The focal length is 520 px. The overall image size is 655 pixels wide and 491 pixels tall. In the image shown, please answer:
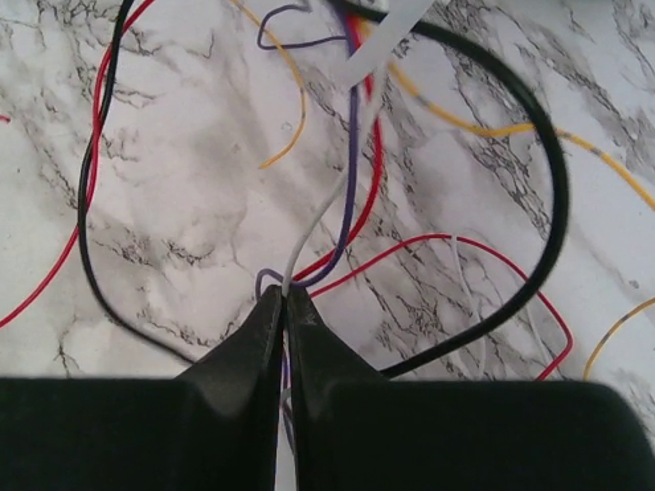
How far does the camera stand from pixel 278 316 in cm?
11.9

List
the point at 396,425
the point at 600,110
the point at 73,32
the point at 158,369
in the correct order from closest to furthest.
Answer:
the point at 396,425, the point at 158,369, the point at 73,32, the point at 600,110

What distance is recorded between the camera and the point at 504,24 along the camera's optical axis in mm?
312

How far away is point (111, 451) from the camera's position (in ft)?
0.10

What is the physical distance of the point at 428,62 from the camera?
0.934ft

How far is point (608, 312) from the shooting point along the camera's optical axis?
0.893 feet

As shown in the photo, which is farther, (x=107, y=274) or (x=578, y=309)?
(x=578, y=309)

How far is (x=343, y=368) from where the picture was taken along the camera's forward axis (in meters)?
0.09

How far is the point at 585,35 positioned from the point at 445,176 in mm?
155

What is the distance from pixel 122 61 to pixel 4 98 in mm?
53

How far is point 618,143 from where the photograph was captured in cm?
31.0

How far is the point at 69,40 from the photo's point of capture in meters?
0.23

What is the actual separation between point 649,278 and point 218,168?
0.23m

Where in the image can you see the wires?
[346, 200]

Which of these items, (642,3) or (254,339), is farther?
(642,3)

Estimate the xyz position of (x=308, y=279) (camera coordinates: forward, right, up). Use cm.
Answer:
(22.5, -0.8, -1.5)

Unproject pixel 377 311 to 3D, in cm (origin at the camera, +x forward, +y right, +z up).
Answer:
(23.3, 2.2, -2.9)

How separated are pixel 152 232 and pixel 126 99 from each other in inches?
2.50
